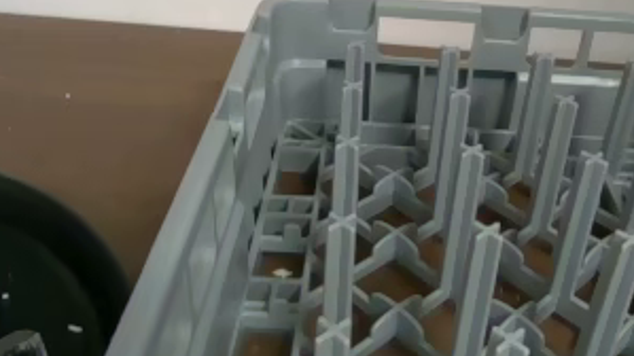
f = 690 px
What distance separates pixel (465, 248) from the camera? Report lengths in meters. About 0.335m.
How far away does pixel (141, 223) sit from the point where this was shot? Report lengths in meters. About 0.404m.
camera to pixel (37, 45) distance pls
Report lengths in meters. About 0.597m.
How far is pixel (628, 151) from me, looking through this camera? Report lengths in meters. About 0.427m.
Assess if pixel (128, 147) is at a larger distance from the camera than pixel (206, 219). Yep.
